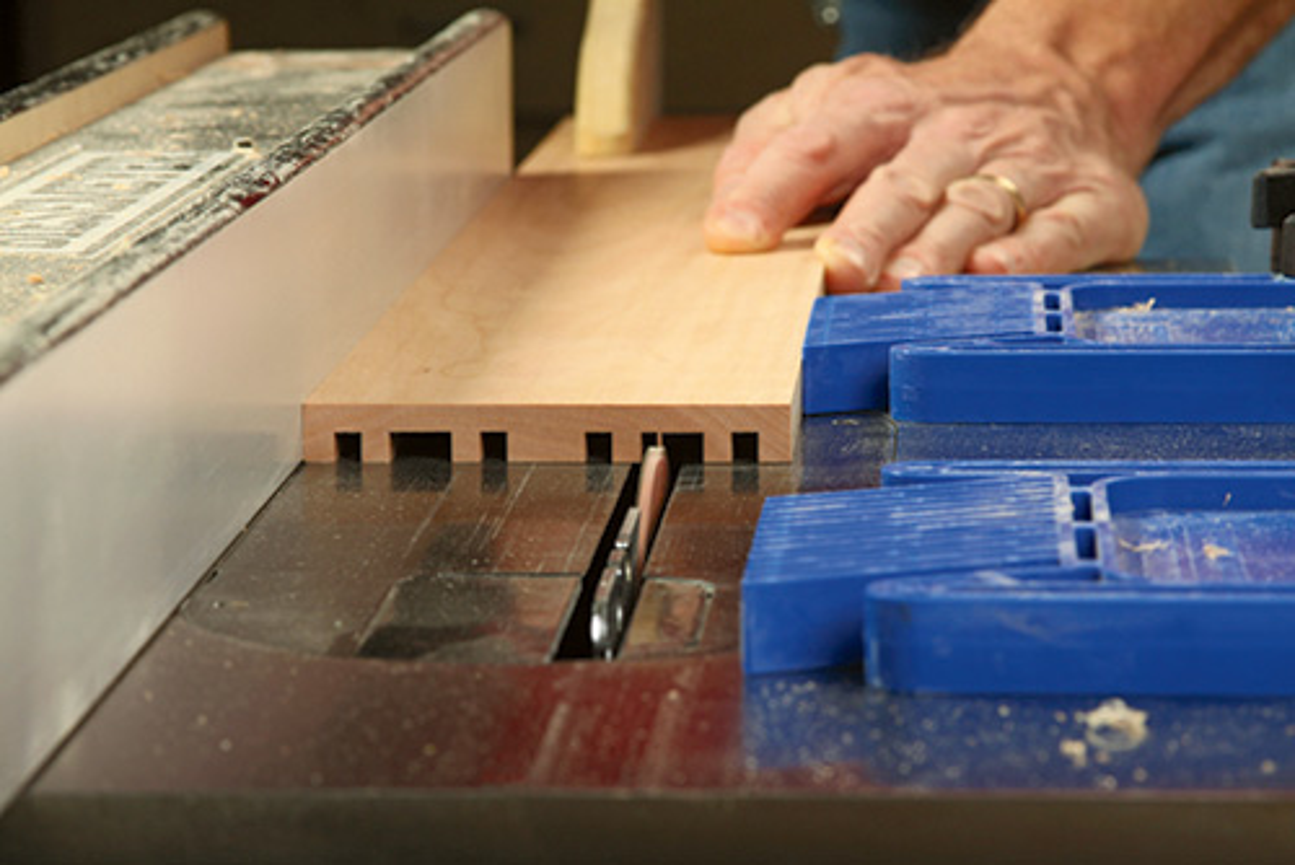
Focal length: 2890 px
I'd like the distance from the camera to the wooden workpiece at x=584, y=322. 72.1 cm
